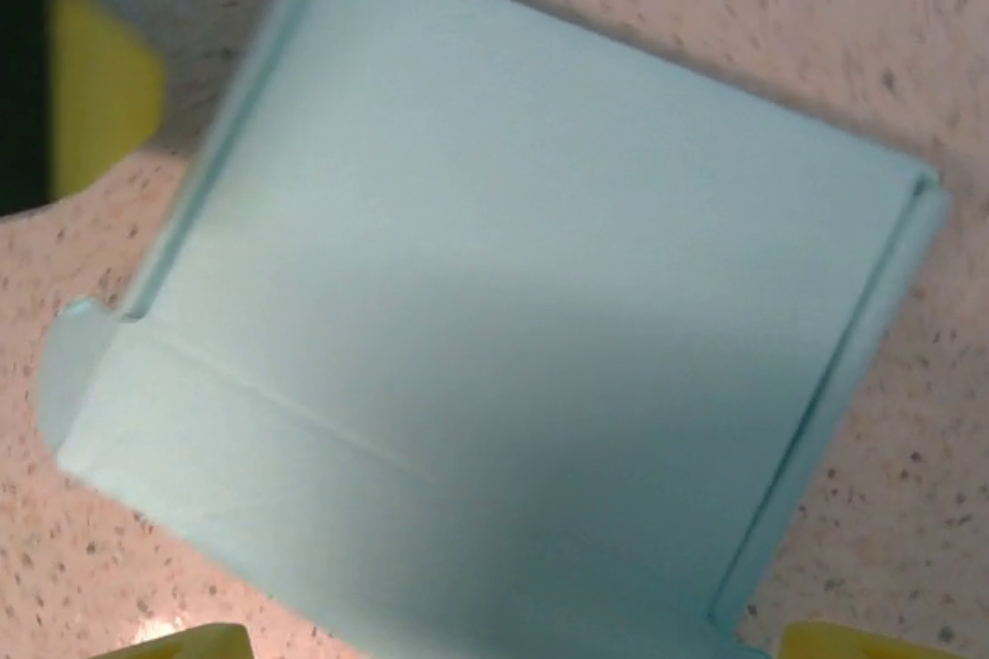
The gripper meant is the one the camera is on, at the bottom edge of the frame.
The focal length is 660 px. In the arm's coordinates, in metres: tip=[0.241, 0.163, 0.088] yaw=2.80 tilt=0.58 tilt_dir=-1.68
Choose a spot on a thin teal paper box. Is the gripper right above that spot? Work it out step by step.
Thin teal paper box: pixel (486, 353)
Going straight down, the gripper lands at: (544, 601)
Offset right in the picture ≈ -0.011 m
Offset up in the picture ≈ 0.052 m
Picture right, in the arm's axes = (cos(yaw), sin(yaw)) = (cos(2.80), sin(2.80)) = (-0.942, 0.335)
Picture up, in the arm's axes = (-sin(yaw), cos(yaw)) = (-0.335, -0.942)
Move = offset right × picture right + offset up × picture up = -0.011 × (-0.942, 0.335) + 0.052 × (-0.335, -0.942) = (-0.007, -0.053) m
Target = tip + move = (0.241, 0.163) + (-0.007, -0.053) = (0.234, 0.110) m
Distance to move = √((-0.007)² + (-0.053)²) = 0.053 m
Lined up (within 0.02 m)? 0.053 ≥ 0.02, so no
